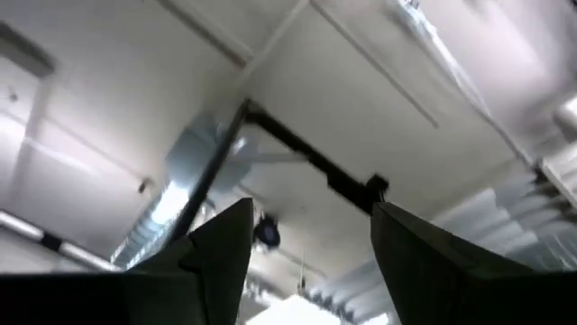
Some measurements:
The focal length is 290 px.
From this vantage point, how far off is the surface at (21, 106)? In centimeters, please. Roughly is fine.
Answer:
The surface at (21, 106) sits 56 centimeters from the camera.
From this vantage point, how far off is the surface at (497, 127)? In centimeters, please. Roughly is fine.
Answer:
The surface at (497, 127) sits 52 centimeters from the camera.
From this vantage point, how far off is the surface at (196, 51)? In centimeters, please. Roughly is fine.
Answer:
The surface at (196, 51) sits 49 centimeters from the camera.
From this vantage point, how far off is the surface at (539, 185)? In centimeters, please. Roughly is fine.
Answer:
The surface at (539, 185) sits 56 centimeters from the camera.
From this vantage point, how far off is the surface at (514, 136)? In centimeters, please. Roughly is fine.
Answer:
The surface at (514, 136) sits 52 centimeters from the camera.
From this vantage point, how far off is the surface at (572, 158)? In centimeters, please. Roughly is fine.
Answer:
The surface at (572, 158) sits 51 centimeters from the camera.
